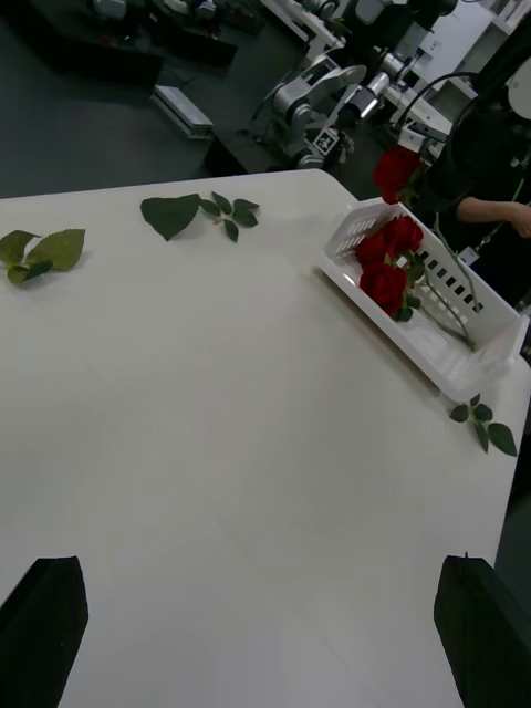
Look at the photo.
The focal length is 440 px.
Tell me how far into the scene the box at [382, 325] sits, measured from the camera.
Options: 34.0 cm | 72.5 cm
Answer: 72.5 cm
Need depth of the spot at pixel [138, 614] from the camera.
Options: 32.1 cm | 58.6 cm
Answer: 32.1 cm
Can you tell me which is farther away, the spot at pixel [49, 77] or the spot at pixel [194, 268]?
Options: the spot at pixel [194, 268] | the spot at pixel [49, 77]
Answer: the spot at pixel [49, 77]
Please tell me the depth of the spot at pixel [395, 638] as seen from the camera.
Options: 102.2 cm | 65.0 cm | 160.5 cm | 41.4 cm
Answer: 41.4 cm
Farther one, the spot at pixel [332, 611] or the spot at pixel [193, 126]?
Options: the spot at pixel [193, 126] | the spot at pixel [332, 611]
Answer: the spot at pixel [193, 126]
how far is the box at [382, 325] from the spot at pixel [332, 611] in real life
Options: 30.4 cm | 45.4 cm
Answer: 45.4 cm
